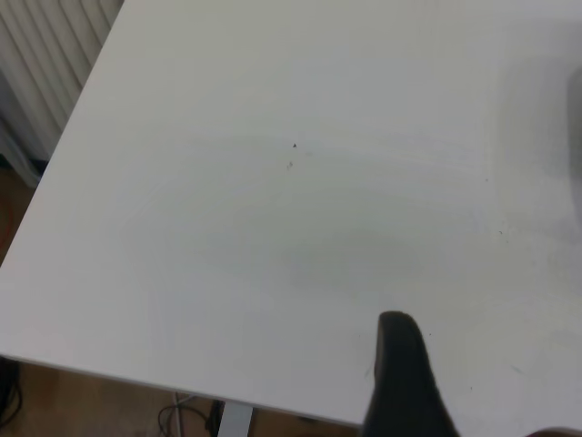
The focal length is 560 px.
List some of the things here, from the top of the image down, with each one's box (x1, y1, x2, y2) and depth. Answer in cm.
- white radiator: [0, 0, 123, 159]; 100.9 cm
- black cable: [0, 357, 23, 430]; 119.6 cm

